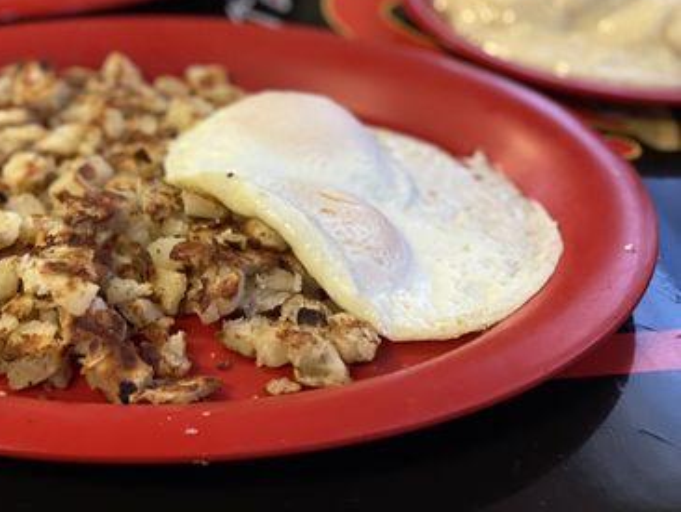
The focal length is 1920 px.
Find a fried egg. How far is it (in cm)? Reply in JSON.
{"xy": [374, 215], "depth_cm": 62.7}
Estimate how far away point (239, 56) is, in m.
0.75
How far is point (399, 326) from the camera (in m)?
0.60
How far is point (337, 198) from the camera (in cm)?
63.2
